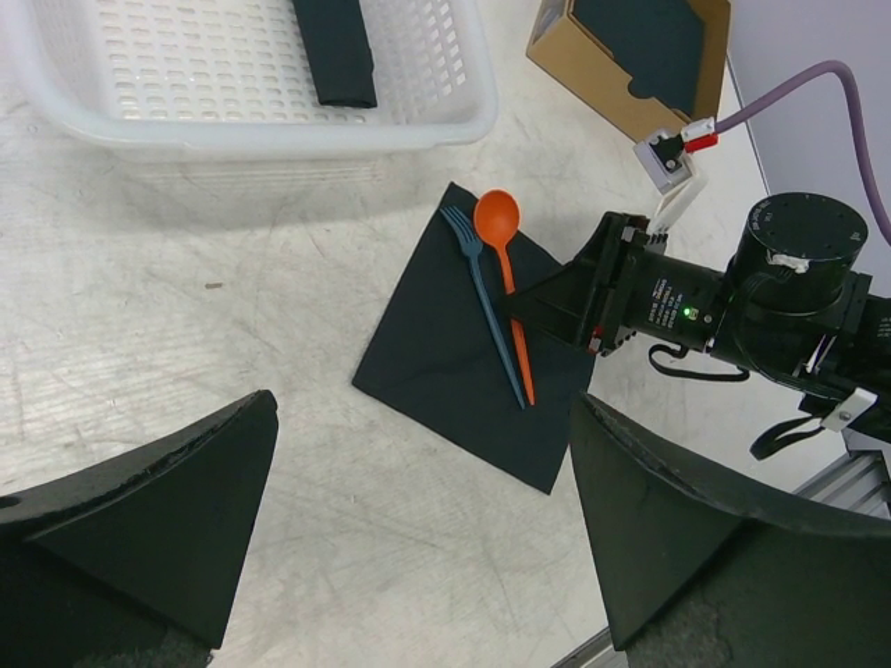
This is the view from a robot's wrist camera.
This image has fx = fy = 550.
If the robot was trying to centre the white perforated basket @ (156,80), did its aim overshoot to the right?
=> yes
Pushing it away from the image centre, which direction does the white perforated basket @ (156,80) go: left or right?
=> left
